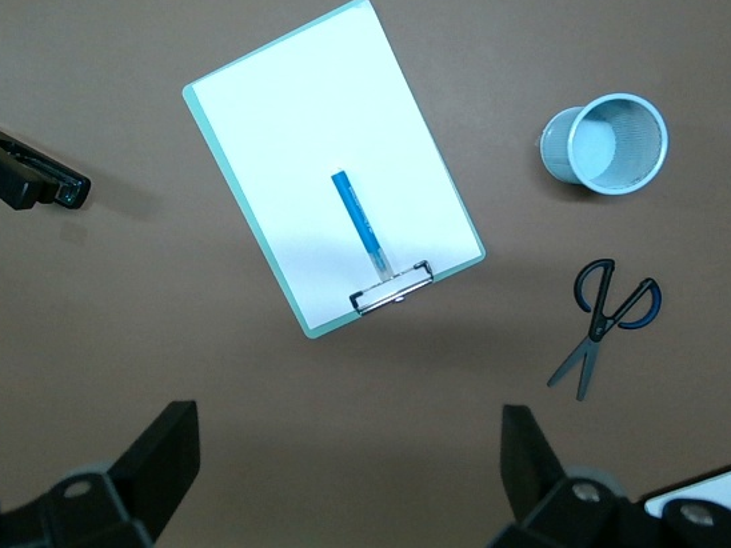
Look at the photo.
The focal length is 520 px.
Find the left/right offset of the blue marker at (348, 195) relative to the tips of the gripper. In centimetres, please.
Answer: Left 2.8 cm.
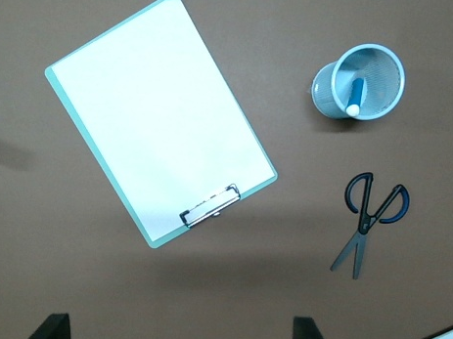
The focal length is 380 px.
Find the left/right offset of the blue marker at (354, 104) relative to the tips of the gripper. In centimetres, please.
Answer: Right 18.7 cm.
